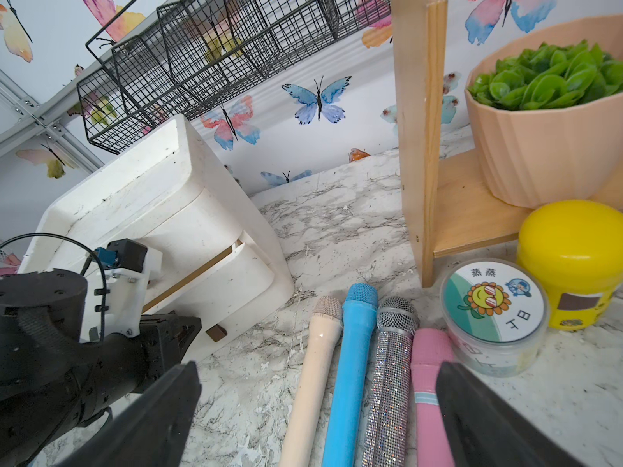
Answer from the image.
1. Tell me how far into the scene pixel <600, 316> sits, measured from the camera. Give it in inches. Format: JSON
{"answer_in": 10.6}
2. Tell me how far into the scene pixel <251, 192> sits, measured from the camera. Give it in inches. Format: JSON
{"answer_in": 30.2}
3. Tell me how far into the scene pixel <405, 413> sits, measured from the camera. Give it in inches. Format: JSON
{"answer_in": 10.4}
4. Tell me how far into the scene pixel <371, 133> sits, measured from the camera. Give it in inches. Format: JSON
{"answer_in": 23.7}
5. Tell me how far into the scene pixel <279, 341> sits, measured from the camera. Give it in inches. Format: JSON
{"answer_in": 16.4}
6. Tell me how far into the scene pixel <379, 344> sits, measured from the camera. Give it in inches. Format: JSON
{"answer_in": 12.2}
